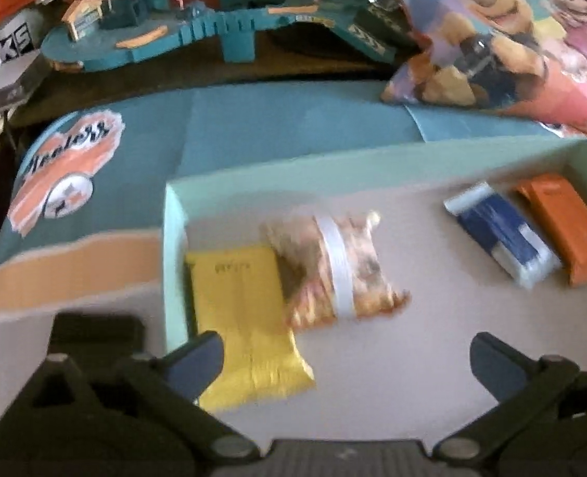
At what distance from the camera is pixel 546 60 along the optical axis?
0.318 m

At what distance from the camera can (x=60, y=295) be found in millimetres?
268

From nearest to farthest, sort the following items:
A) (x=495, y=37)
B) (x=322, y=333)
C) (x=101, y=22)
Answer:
(x=322, y=333) → (x=495, y=37) → (x=101, y=22)

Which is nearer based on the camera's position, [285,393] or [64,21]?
[285,393]

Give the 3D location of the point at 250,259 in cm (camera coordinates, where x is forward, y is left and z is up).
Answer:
(25.4, 2.9, -1.4)

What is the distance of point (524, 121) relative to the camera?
1.245 feet

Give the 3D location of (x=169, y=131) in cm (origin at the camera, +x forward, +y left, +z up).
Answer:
(37.1, 12.8, 10.8)

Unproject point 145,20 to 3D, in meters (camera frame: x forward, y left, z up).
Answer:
(0.407, 0.194, 0.270)

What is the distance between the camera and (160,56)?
1.427 feet

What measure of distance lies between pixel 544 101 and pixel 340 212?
279mm

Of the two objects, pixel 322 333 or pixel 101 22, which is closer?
pixel 322 333

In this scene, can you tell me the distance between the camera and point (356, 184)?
0.937 feet

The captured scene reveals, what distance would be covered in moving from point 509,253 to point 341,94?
0.803ft

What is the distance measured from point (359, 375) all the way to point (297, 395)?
0.135 feet

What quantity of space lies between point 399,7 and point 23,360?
577mm

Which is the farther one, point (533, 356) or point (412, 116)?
point (412, 116)

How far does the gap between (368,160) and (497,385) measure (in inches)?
7.75

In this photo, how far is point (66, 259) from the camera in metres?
0.285

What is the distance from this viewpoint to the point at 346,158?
0.867 feet

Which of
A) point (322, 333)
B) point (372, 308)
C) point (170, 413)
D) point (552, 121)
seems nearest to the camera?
point (170, 413)

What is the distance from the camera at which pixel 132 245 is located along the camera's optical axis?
11.37 inches

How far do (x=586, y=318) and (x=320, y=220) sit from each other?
0.739ft

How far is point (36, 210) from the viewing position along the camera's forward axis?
1.051 ft
